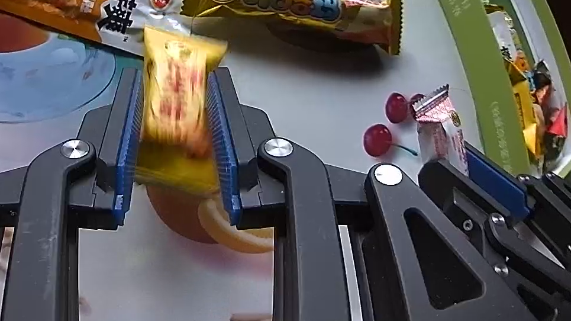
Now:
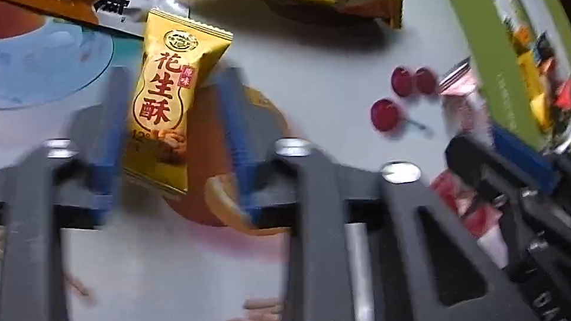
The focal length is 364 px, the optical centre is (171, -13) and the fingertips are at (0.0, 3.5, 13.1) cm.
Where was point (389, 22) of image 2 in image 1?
[387, 49]
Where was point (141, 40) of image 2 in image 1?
[142, 60]
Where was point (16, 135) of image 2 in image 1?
[19, 147]
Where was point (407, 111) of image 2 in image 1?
[400, 136]
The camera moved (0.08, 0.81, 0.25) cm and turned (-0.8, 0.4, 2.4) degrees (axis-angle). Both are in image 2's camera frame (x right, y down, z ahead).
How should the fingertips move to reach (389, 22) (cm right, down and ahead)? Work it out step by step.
Match in image 1: (387, 49)
Lens distortion: too large to triangulate
Estimated depth ≈ 18.7 cm
Right of the camera ≈ 12.9 cm
Down from the camera ≈ 2.1 cm
From the fingertips = (right, down, depth) − fingertips = (12.9, 2.1, 18.7) − (0.0, 3.5, 13.1) = (12.9, -1.4, 5.6) cm
Between the fingers? no
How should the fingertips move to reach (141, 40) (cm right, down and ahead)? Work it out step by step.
Match in image 1: (142, 60)
Lens distortion: small
With the camera's turn undone = (142, 60) rotated by (0.8, -0.4, -2.4) degrees = (142, 56)
Parallax in y = 56 − 40 = 16 px
Pixels from centre = 56 − (-13) = 69 px
Depth = (focal length × move down − pixels from centre × move ahead) ÷ parallax = (364 × 0.81 − 69 × 0.25) ÷ 16 = (294.84 − 17.25) ÷ 16 = 277.59 ÷ 16 = 17.3 cm
Right of the camera = (x − centre x) × depth ÷ focal length = (141 − 171) × 17.3 ÷ 364 = -1.4 cm
Down from the camera = (y − centre y) × depth ÷ focal length = (40 − (-13)) × 17.3 ÷ 364 = 2.5 cm
From the fingertips = (right, down, depth) − fingertips = (-1.4, 2.5, 17.3) − (0.0, 3.5, 13.1) = (-1.4, -1.0, 4.2) cm
Between the fingers? no
